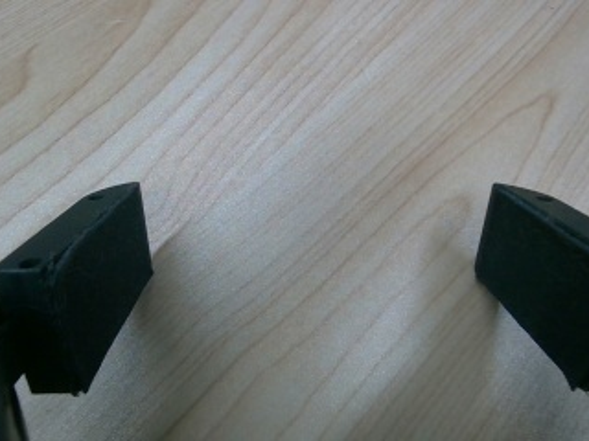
lens-to-surface at <437, 94> distance: 12.7 centimeters
the surface at <67, 214> camera distance: 7.6 centimeters
far object the surface at <103, 392> vs the surface at <181, 72>: the surface at <181, 72>
